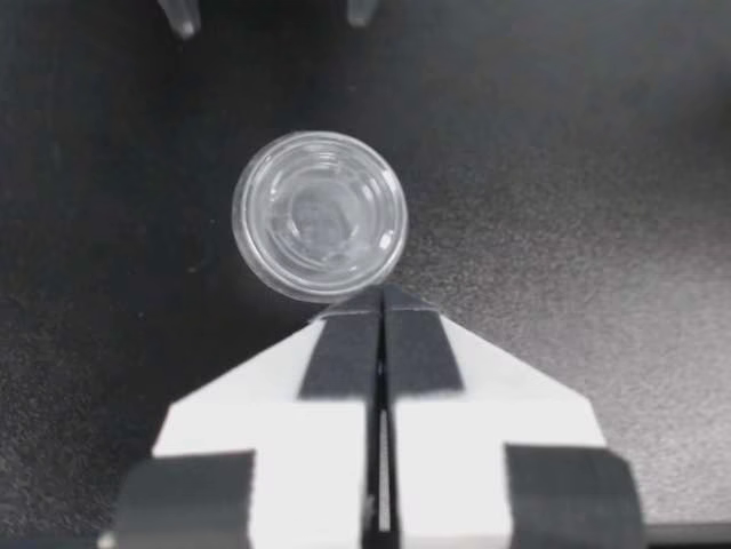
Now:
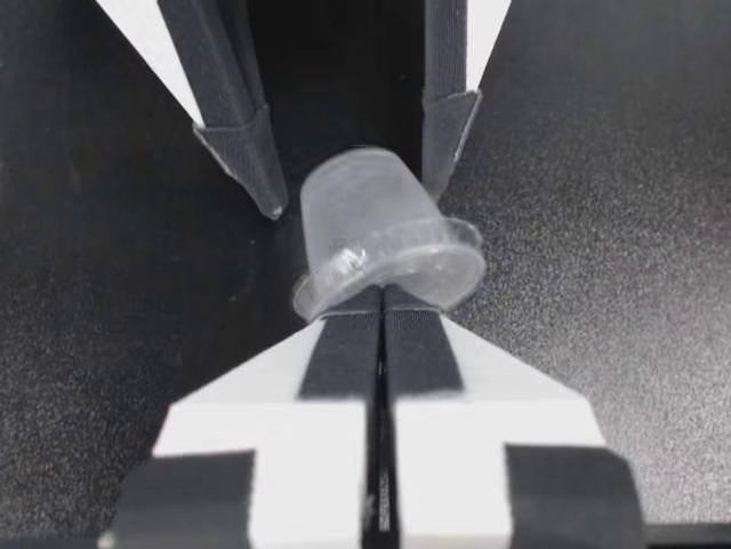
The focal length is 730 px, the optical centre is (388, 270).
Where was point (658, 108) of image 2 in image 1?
[570, 132]
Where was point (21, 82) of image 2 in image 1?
[14, 67]
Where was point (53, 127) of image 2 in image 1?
[40, 108]
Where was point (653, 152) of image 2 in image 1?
[564, 170]
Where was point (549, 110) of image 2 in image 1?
[478, 127]
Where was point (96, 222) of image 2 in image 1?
[74, 194]
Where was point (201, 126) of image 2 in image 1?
moved
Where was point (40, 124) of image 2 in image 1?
[29, 104]
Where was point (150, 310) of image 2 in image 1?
[117, 275]
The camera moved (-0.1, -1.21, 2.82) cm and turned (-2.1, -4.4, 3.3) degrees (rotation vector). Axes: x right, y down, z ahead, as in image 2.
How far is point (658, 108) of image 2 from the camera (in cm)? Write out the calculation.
Match in image 1: (570, 132)
Lens distortion: small
Corrected for the turn = (570, 132) rotated by (2.1, 4.4, -3.3) degrees = (623, 88)
Shift in x = 623 − 658 = -35 px
Pixels from centre = 623 − 388 = 235 px
Depth = (focal length × move right − pixels from centre × move ahead) / shift = (730 × (-0.1) − 235 × 2.82) / (-35) = (-73 − 662.7) / (-35) = -735.7 / (-35) = 21.0 cm
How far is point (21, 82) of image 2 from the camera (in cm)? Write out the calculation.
Match in image 1: (14, 67)
Lens distortion: small
Corrected for the turn = (14, 67) rotated by (2.1, 4.4, -3.3) degrees = (67, 66)
Shift in x = 67 − 21 = 46 px
Pixels from centre = 67 − 388 = -321 px
Depth = (focal length × move right − pixels from centre × move ahead) / shift = (730 × (-0.1) − (-321) × 2.82) / 46 = (-73 − (-905.22)) / 46 = 832.22 / 46 = 18.1 cm
